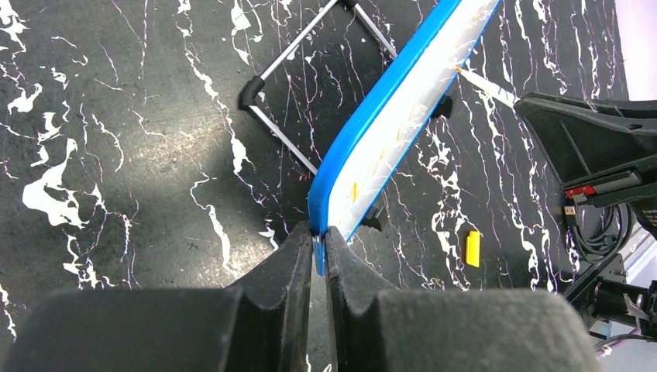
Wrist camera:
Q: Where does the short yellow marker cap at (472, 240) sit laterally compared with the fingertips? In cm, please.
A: Right by 18.0 centimetres
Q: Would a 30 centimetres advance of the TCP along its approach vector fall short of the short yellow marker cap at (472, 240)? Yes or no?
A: No
